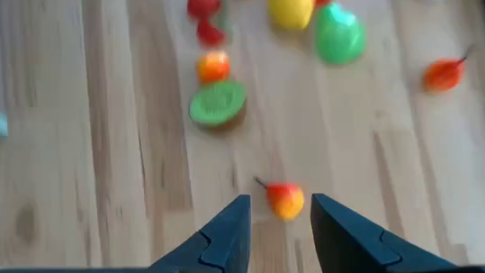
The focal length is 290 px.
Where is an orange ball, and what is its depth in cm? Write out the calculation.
Location: (212, 67)
Edge pixels: (197, 71), (229, 62)
Size in the image = √((229 − 197)² + (71 − 62)²) = 33 px
Real size ≈ 3.0 cm
Depth = focal length × real size / size in the image = 290 × 3.0 / 33 = 26.4 cm
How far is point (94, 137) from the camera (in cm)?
27.3
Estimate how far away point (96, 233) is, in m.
0.264
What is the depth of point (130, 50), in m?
0.284
